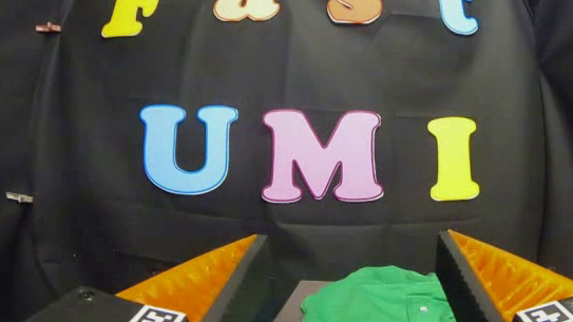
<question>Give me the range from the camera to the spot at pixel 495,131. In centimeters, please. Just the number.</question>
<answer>94.6</answer>
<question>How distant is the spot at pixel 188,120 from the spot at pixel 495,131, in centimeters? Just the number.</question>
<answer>96.2</answer>
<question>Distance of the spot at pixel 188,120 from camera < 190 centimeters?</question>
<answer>Yep.</answer>
